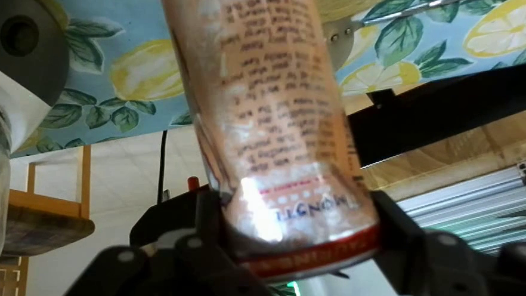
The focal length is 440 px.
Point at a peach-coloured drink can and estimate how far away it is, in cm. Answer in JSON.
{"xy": [262, 90], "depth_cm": 14.0}
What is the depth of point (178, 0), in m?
0.153
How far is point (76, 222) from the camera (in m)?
1.566
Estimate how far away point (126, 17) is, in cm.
29.4
